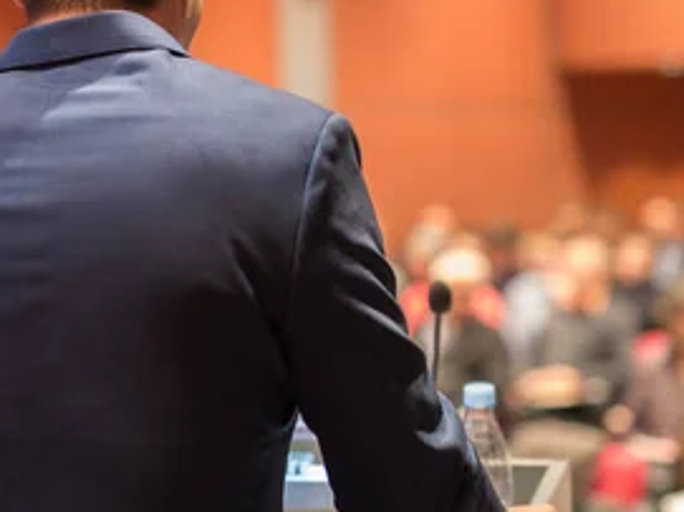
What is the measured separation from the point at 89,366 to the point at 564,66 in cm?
1263

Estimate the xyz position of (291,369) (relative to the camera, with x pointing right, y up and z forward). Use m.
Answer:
(-0.04, -0.09, 1.28)

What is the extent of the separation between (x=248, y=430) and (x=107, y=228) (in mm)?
191

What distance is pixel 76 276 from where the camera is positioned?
1218 millimetres

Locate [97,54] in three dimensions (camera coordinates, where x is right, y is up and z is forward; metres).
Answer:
(-0.19, 0.16, 1.29)

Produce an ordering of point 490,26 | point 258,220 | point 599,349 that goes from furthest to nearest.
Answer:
point 490,26
point 599,349
point 258,220

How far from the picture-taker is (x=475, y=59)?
12.7 meters

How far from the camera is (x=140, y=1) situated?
4.34 ft

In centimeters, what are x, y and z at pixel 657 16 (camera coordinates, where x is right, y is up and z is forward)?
(247, 188, 1283)

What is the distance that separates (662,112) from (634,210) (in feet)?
3.09

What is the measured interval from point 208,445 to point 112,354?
0.10 m

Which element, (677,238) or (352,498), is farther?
(677,238)

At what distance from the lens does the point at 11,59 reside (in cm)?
132

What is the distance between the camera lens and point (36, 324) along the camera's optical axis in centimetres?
123

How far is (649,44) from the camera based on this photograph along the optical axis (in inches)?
510

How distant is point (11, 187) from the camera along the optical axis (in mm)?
1244

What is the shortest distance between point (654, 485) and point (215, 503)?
4.07m

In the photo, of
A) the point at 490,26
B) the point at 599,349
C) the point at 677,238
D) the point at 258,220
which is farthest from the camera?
the point at 490,26

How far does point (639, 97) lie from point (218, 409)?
13.3m

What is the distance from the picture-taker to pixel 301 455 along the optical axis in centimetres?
200

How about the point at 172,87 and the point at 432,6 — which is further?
the point at 432,6

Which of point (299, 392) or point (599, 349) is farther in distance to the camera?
point (599, 349)

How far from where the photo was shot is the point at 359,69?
11312 mm
